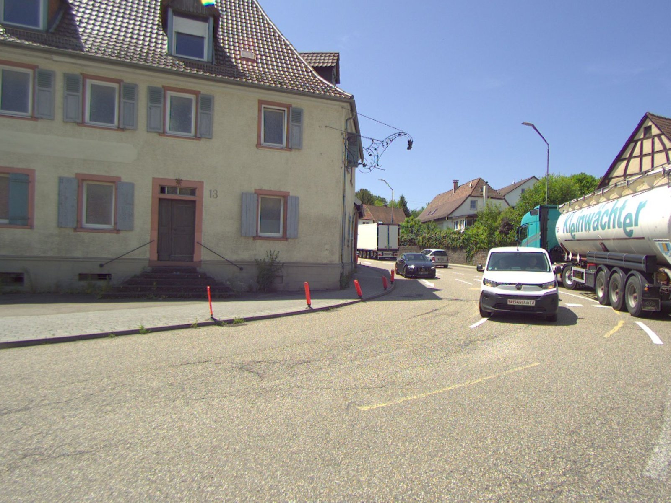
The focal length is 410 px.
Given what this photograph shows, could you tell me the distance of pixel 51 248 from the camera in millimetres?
12613

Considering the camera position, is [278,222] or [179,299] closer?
[179,299]

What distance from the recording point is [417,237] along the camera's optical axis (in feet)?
149

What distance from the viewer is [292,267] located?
15.2m

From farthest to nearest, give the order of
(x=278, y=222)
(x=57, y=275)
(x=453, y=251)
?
(x=453, y=251) > (x=278, y=222) > (x=57, y=275)

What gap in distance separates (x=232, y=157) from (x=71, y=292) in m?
6.49

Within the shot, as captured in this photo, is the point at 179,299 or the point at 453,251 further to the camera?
the point at 453,251

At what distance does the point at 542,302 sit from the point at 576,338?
2107 mm

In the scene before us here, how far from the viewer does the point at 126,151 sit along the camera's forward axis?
13.3 m

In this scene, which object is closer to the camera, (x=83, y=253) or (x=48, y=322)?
(x=48, y=322)

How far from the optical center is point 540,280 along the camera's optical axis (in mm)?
9881

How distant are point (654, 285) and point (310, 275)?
10.2m

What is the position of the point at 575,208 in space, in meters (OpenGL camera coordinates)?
(9.59, 1.63, -16.60)

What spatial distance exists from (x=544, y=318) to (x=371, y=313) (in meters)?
4.21

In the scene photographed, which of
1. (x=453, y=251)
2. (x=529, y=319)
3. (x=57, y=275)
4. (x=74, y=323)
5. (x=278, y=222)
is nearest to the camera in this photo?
(x=74, y=323)

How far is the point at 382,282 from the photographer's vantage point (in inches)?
652

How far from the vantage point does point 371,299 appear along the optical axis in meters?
13.4

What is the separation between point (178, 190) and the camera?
46.1ft

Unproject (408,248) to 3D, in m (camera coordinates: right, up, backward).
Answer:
(8.44, 0.28, -47.75)

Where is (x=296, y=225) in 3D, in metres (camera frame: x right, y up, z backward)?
(-1.45, 0.91, -15.26)

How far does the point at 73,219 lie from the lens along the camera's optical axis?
42.2 ft

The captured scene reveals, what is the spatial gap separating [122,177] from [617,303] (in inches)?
609

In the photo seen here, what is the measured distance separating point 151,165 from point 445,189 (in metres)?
58.7
